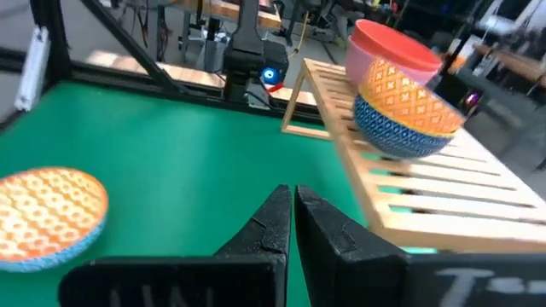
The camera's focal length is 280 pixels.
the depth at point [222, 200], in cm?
43.4 centimetres.
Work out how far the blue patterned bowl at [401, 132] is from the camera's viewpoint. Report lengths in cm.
28.0 centimetres.
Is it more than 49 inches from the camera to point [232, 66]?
Nope.
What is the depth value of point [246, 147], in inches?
21.9 inches.
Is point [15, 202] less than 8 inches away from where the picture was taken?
Nope.
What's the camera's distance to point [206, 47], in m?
2.819 metres.
